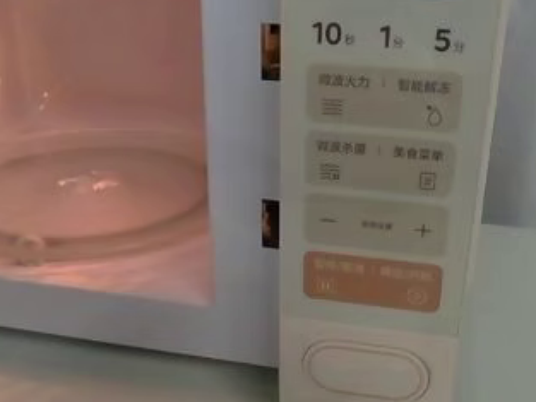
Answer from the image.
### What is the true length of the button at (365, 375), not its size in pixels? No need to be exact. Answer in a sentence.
The span of the button at (365, 375) along its longest direction is 6 centimetres.

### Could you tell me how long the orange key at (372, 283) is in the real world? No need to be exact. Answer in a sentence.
The actual length of the orange key at (372, 283) is close to 6 centimetres.

